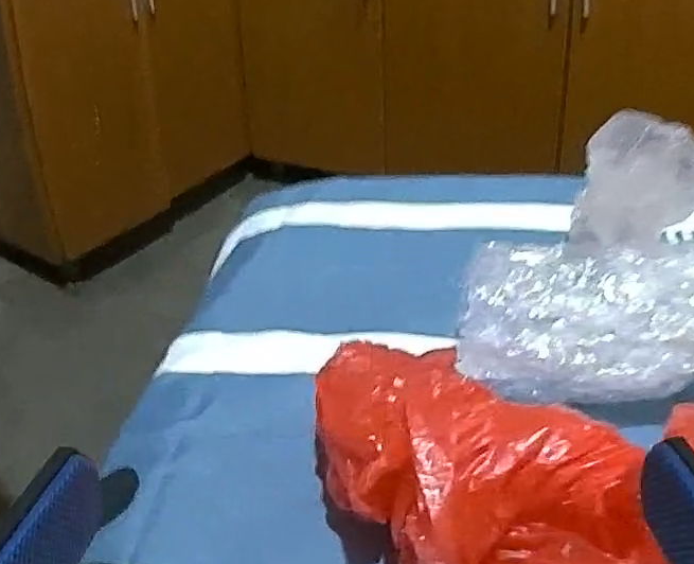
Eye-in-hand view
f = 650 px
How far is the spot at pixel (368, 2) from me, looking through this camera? 121.9 cm.
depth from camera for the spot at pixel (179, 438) 25.0 cm.
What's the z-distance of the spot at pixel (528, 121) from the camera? 117.1 cm.
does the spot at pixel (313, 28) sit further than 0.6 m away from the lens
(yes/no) Yes.
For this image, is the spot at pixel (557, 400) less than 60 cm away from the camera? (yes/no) Yes.
